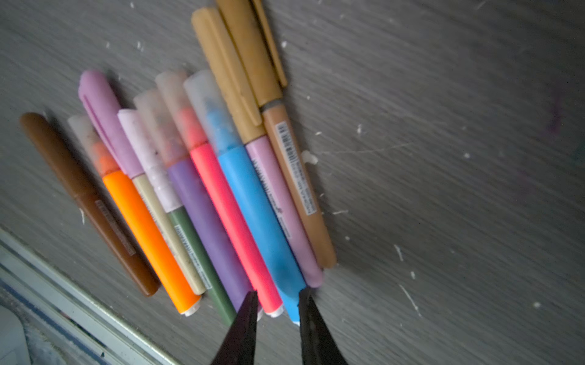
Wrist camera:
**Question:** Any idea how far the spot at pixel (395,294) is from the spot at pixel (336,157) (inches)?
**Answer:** approx 3.0 inches

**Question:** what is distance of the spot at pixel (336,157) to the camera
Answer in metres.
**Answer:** About 0.100 metres.

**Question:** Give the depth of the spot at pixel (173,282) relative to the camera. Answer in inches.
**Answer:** It's roughly 5.2 inches from the lens.

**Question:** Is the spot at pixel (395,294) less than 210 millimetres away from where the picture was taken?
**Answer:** yes

